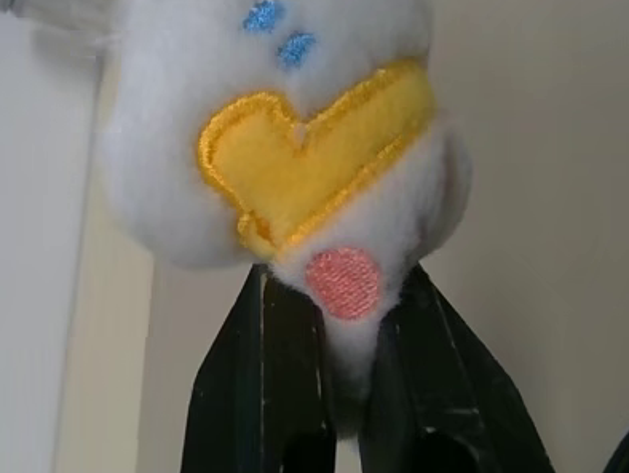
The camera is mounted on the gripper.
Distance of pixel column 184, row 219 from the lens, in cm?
7.4
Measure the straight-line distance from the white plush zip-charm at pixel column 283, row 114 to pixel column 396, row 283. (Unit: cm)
2.3
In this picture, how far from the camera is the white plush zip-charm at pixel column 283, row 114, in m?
0.071
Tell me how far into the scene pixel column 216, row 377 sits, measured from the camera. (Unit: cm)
6.5
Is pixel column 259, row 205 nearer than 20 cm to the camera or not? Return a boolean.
True
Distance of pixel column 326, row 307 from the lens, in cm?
7.1
